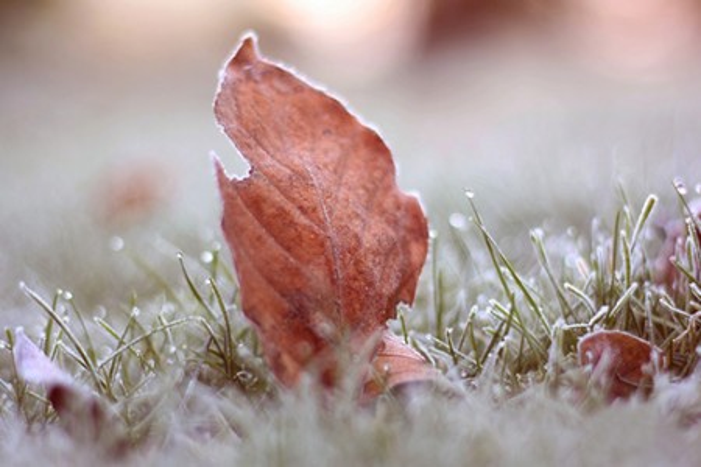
Would a 0.02 m slot accommodate the orange leaf fragment at x=312, y=218 widthwise?
No.
From the image, estimate how long the orange leaf fragment at x=312, y=218 really is.
0.070 m.
